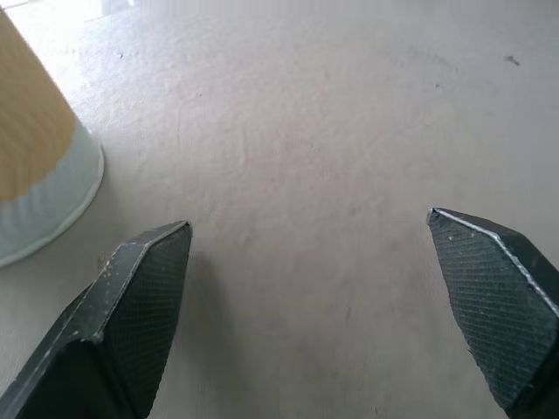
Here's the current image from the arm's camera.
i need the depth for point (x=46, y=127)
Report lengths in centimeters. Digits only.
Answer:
10.0
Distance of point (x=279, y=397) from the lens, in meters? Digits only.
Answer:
0.085
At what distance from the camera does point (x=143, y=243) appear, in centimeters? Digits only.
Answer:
7.4
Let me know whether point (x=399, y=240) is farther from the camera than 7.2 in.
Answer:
no
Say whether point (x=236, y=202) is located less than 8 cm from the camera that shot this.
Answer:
no
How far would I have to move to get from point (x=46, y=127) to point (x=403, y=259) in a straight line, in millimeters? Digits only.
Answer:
114
